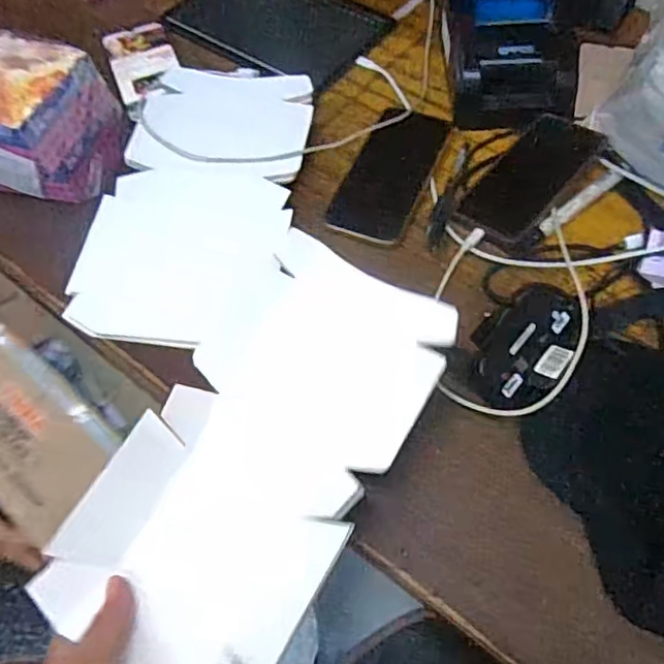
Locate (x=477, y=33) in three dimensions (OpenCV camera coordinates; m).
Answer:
(0.146, -0.298, 0.622)

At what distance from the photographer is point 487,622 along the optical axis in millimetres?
434

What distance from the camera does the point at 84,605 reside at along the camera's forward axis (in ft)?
1.399

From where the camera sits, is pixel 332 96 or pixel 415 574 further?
pixel 332 96

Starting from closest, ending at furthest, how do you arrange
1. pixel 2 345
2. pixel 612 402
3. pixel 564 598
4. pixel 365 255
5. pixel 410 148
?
pixel 564 598
pixel 612 402
pixel 365 255
pixel 410 148
pixel 2 345

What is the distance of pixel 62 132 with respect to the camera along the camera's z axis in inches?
23.78

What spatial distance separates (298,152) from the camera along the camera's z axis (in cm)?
64.7

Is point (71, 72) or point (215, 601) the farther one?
point (71, 72)

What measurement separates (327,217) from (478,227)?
0.471ft

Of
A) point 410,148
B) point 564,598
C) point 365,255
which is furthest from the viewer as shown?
point 410,148

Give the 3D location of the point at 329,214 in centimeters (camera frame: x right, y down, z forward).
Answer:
(-0.1, -11.3, 61.3)

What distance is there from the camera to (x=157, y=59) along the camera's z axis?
0.744m

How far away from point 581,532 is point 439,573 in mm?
109

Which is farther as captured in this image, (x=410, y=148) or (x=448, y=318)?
(x=410, y=148)

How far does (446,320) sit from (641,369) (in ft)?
0.526

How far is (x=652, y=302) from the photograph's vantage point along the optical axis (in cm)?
53.8

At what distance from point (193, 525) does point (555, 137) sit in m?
0.510

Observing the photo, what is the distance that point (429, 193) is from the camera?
2.037 ft

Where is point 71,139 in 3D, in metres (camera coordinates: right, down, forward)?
(-0.243, -0.181, 0.619)

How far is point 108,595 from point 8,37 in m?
0.513

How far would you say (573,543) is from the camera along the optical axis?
1.470ft

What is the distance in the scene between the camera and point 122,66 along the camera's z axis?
740 mm

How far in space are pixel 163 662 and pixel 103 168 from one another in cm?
47.5
